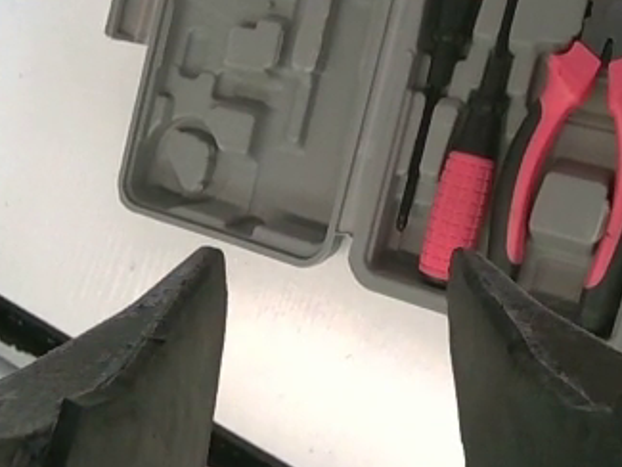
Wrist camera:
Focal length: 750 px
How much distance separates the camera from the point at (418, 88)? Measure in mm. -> about 318 mm
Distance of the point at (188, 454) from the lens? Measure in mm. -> about 111 mm
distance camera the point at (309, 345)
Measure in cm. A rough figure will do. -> about 36 cm
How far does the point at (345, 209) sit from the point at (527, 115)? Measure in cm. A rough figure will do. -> about 9 cm
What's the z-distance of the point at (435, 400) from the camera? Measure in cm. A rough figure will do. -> about 34 cm
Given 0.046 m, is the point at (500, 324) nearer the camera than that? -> no
